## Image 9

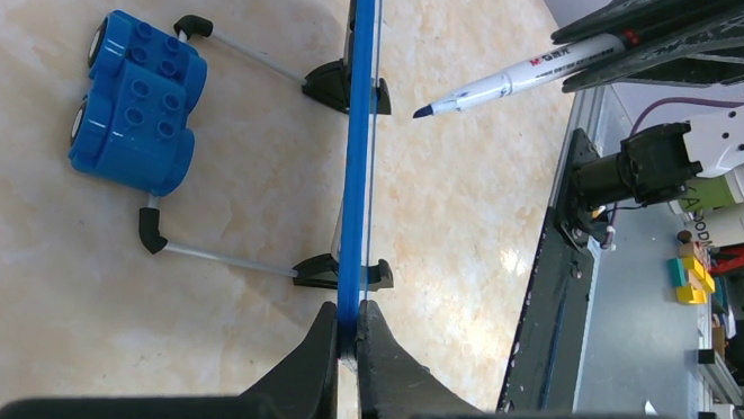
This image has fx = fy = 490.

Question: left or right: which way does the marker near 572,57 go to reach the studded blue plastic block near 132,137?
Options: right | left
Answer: left

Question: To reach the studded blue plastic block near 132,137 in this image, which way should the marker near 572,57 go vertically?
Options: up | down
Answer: down

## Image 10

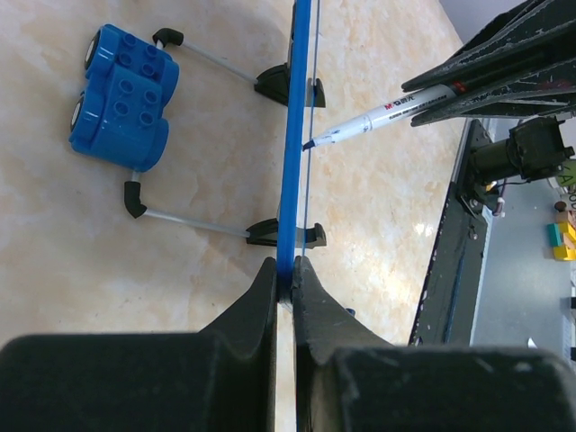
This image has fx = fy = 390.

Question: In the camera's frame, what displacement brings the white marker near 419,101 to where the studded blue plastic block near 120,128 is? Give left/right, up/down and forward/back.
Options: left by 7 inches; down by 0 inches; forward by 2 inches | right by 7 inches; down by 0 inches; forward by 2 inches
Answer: left by 7 inches; down by 0 inches; forward by 2 inches

